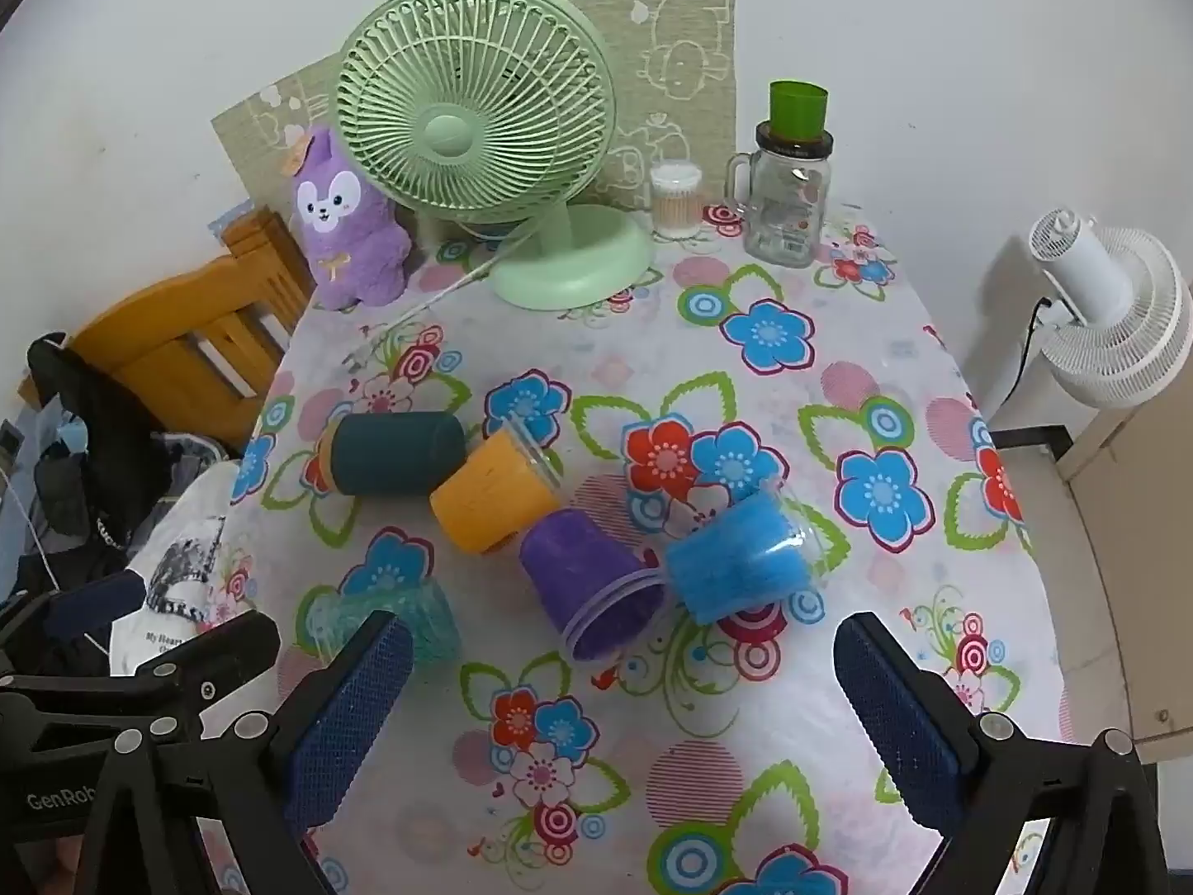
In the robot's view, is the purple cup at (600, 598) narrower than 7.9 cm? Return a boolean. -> True
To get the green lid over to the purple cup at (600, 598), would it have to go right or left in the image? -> Left.
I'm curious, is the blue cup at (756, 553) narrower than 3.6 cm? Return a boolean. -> False
